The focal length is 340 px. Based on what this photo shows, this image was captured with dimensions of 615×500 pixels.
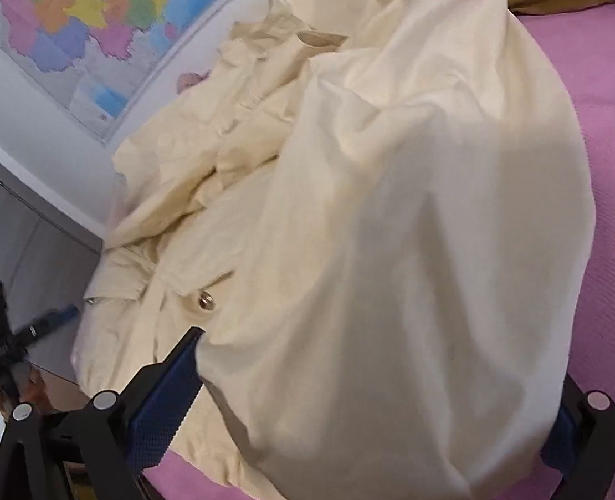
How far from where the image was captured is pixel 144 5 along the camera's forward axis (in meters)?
0.446

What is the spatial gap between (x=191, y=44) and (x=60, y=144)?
29.84 inches

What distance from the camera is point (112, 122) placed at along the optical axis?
0.770m

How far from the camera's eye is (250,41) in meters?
0.395

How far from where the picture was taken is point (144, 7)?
0.451 m

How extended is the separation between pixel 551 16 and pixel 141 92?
779 mm

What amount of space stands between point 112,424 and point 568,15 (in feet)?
1.062

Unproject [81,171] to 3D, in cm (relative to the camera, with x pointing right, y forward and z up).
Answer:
(-85.9, 104.5, 27.2)

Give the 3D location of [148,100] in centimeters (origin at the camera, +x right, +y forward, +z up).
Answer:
(-38.1, 67.5, 33.7)

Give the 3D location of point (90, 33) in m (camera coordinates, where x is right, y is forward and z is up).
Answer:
(-0.485, 0.503, 0.442)

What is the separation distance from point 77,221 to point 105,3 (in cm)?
125.9

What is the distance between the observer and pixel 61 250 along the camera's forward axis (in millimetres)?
1314

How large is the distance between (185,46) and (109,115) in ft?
1.212

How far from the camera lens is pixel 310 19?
33.1 cm

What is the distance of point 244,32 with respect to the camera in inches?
17.62

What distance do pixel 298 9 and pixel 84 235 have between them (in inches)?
61.03

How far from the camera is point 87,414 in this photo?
6.9 cm

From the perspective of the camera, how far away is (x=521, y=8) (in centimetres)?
16.9
